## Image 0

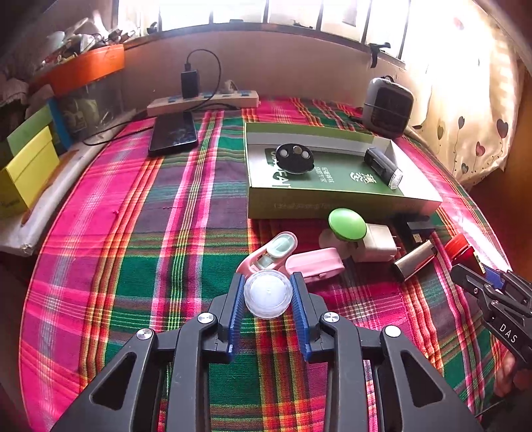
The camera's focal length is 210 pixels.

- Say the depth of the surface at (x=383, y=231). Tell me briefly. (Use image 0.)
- Approximately 16.4 centimeters.
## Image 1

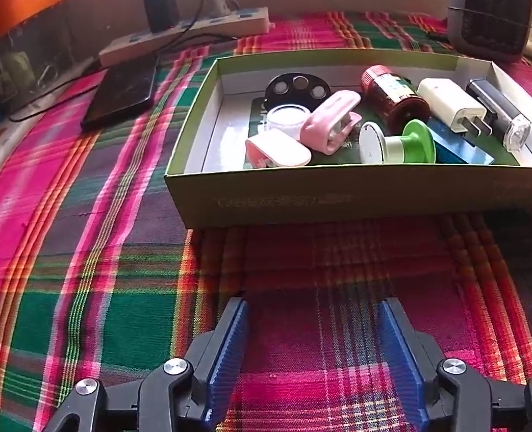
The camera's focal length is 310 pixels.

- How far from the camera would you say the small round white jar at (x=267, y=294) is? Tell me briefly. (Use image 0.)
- 10.7 centimeters or so.
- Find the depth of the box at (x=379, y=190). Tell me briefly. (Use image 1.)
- Maybe 13.2 centimeters.
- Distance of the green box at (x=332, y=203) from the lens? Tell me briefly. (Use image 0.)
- Somewhere near 17.3 centimeters.
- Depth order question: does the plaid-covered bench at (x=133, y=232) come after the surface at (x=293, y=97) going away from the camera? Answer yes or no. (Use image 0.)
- no
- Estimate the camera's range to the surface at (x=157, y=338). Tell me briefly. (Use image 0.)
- That's 6.5 centimeters.
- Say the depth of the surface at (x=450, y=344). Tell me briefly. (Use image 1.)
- 10.4 centimeters from the camera.
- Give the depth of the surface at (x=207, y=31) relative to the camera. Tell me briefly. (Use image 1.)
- It's roughly 37.0 centimeters from the lens.
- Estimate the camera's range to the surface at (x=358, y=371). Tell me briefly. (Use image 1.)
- About 10.5 centimeters.
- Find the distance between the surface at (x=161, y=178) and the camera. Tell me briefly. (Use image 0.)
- Maybe 21.9 centimeters.
